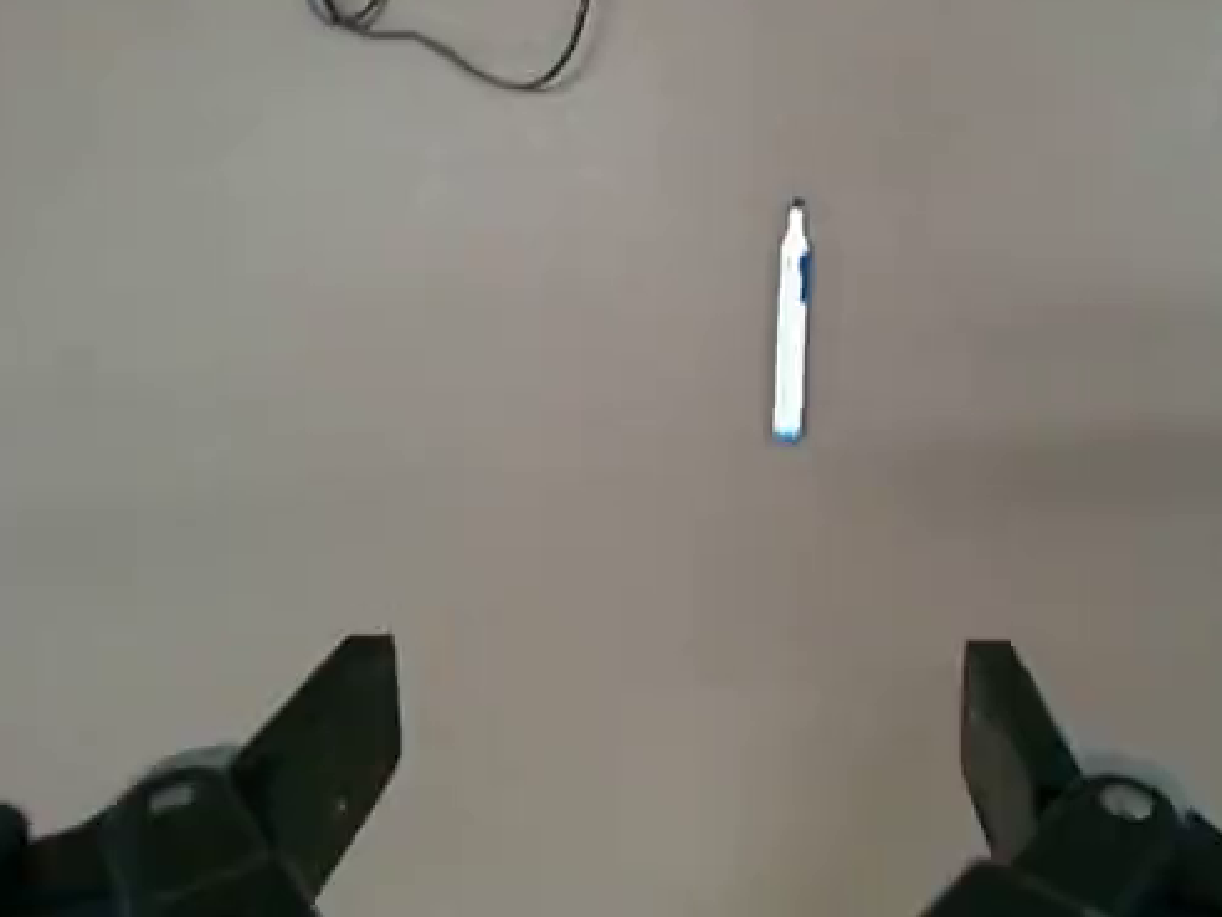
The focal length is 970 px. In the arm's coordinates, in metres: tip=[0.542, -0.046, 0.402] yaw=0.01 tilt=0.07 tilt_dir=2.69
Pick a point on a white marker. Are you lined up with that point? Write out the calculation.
White marker: pixel (796, 247)
Going straight down, the gripper lands at: (777, 364)
Offset right in the image ~ 0.010 m
Offset up in the image ~ 0.066 m
Image right, in the arm's axes = (cos(yaw), sin(yaw)) = (cos(0.01), sin(0.01)) = (1.000, 0.010)
Image up, in the arm's axes = (-sin(yaw), cos(yaw)) = (-0.010, 1.000)
Move = offset right * image right + offset up * image up = 0.010 * (1.000, 0.010) + 0.066 * (-0.010, 1.000) = (0.009, 0.066) m
Goal = tip + move = (0.542, -0.046) + (0.009, 0.066) = (0.551, 0.020) m
Distance to move = sqrt(0.009**2 + 0.066**2) = 0.067 m
Lined up (within 0.02 m)? 0.067 >= 0.02, so no
